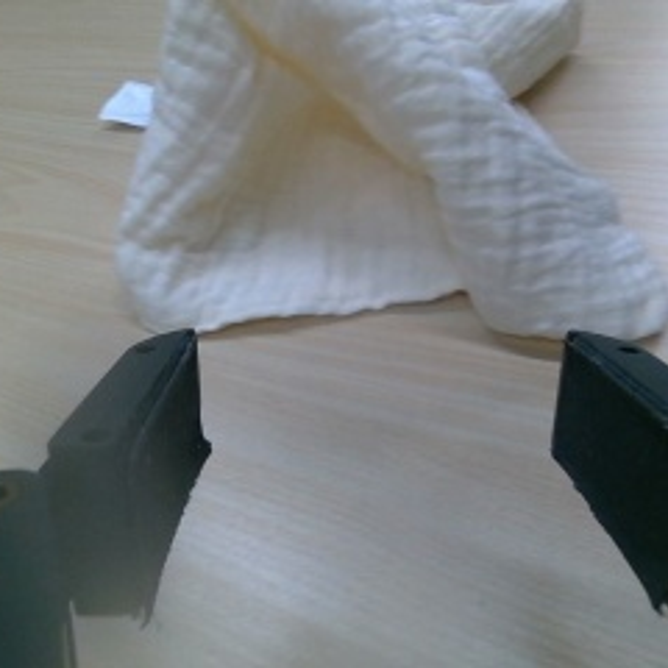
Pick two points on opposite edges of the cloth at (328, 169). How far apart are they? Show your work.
Physical span ~ 13.8 cm
Edges: (134, 169), (577, 169)
Span in the image = 577 - 134 = 443 px
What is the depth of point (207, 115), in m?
0.190
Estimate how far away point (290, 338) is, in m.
0.189
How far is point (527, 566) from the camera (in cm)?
13.1
